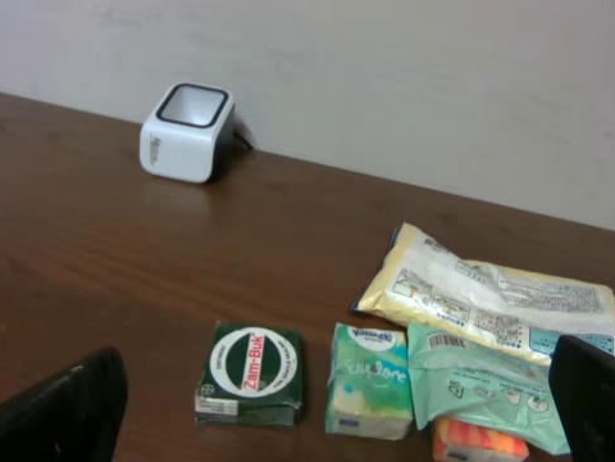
1. I wonder if the surface at (196, 440) is further away from the camera than the surface at (437, 128).
no
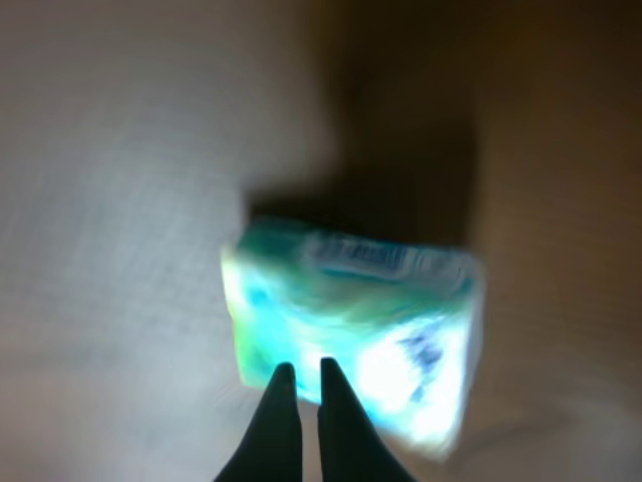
2. I wonder if the surface at (417, 233) is further away from the camera than the surface at (216, 447).
no
